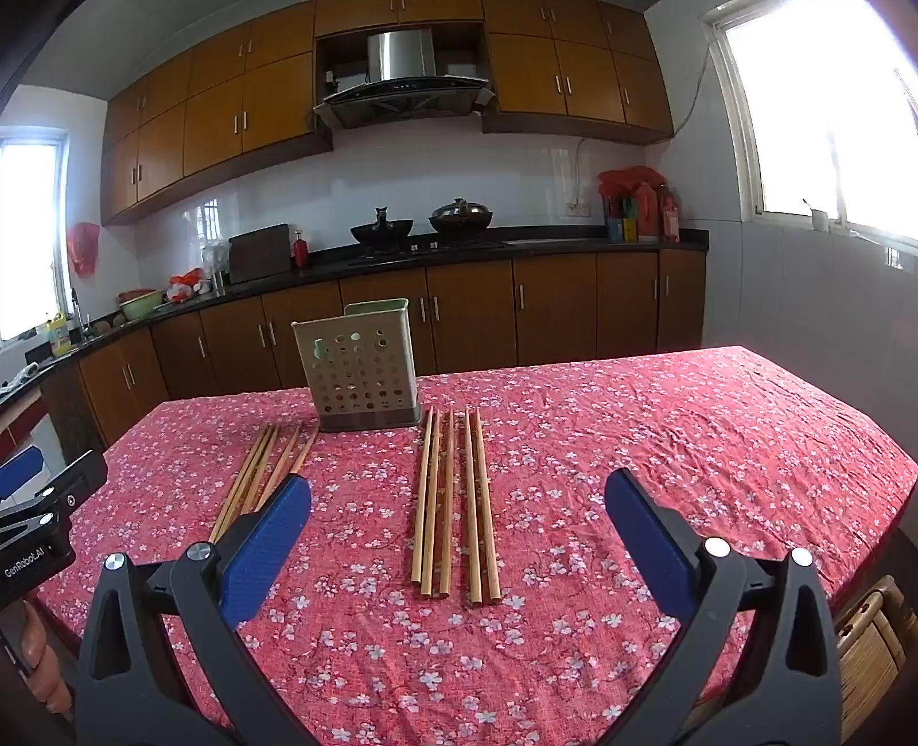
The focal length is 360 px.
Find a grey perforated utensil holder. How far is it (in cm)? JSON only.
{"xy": [358, 361], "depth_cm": 39.4}
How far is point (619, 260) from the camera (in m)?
1.537
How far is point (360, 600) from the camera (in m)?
0.202
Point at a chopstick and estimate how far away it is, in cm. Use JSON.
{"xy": [482, 465], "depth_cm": 33.7}
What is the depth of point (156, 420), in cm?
48.1
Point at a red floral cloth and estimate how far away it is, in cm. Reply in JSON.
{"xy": [562, 436], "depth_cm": 37.7}
